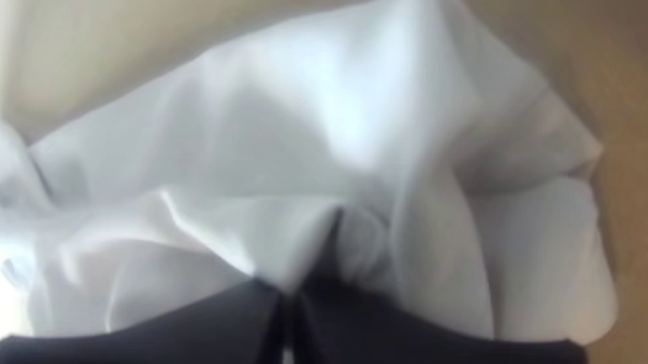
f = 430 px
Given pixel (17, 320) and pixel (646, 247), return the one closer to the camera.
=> Pixel (646, 247)
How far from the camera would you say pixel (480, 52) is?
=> 10.5 centimeters
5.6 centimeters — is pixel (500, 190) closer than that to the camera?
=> No
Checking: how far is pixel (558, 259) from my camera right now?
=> 9.9 centimeters
